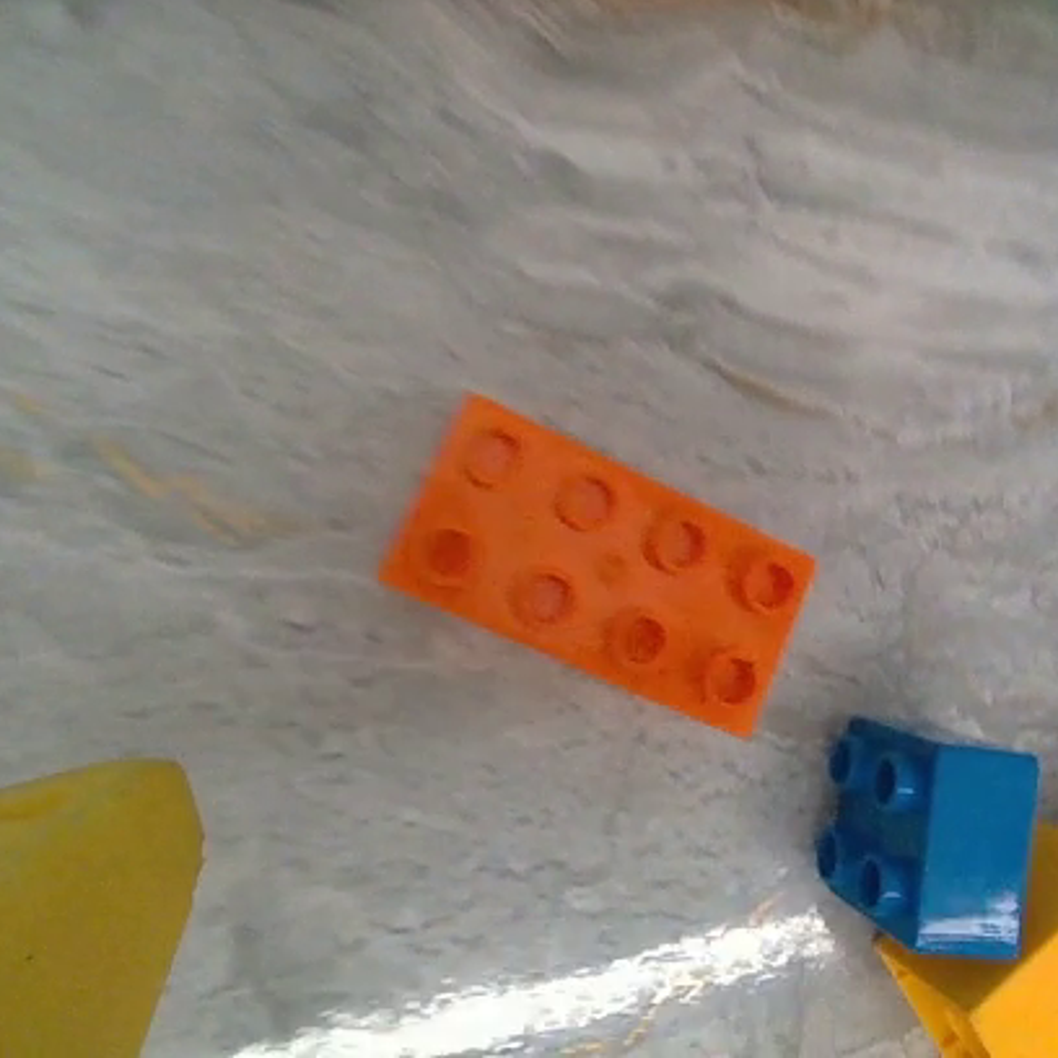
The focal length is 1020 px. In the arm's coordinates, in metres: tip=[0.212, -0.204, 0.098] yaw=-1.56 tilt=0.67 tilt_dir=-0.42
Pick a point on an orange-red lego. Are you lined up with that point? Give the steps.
Orange-red lego: pixel (532, 538)
Going straight down, the gripper lands at: (541, 720)
Error right in the picture ≈ -0.005 m
Error up in the picture ≈ 0.030 m
Picture right, in the arm's axes = (cos(yaw), sin(yaw)) = (cos(-1.56), sin(-1.56)) = (0.011, -1.000)
Picture up, in the arm's axes = (-sin(yaw), cos(yaw)) = (1.000, 0.011)
Move = error right · picture right + error up · picture up = -0.005 · (0.011, -1.000) + 0.030 · (1.000, 0.011) = (0.030, 0.005) m
New position = tip + move = (0.212, -0.204) + (0.030, 0.005) = (0.242, -0.199) m
Distance to move = √(0.030² + 0.005²) = 0.030 m
Lined up (within 0.02 m)? 0.030 ≥ 0.02, so no
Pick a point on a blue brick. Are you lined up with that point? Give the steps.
Blue brick: pixel (924, 849)
Going straight down, the gripper lands at: (541, 720)
Error right in the picture ≈ 0.055 m
Error up in the picture ≈ -0.018 m
Picture right, in the arm's axes = (cos(yaw), sin(yaw)) = (cos(-1.56), sin(-1.56)) = (0.011, -1.000)
Picture up, in the arm's axes = (-sin(yaw), cos(yaw)) = (1.000, 0.011)
Move = error right · picture right + error up · picture up = 0.055 · (0.011, -1.000) + (-0.018) · (1.000, 0.011) = (-0.017, -0.055) m
New position = tip + move = (0.212, -0.204) + (-0.017, -0.055) = (0.195, -0.259) m
Distance to move = √((-0.017)² + (-0.055)²) = 0.058 m
Lined up (within 0.02 m)? 0.058 ≥ 0.02, so no
